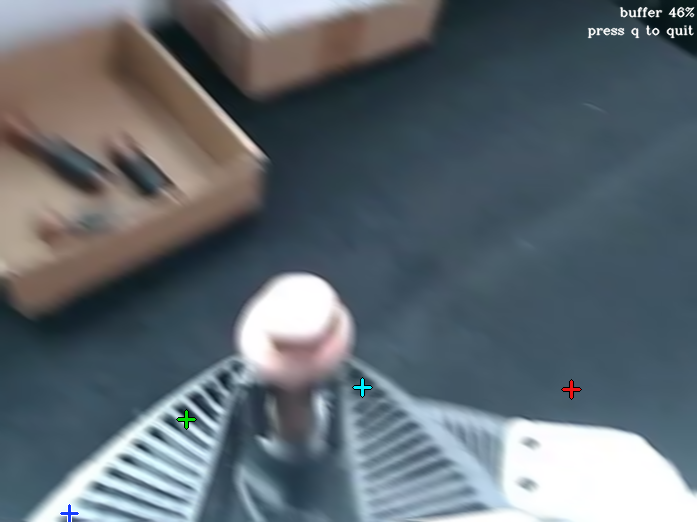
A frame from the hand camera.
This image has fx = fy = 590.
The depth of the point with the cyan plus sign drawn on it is 4 in.
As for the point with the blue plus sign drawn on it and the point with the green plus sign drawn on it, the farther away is the point with the green plus sign drawn on it.
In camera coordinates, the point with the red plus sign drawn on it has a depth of 13 in.
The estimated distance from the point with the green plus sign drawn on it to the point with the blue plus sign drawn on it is 1 in.
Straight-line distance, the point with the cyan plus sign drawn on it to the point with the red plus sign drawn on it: 10 in.
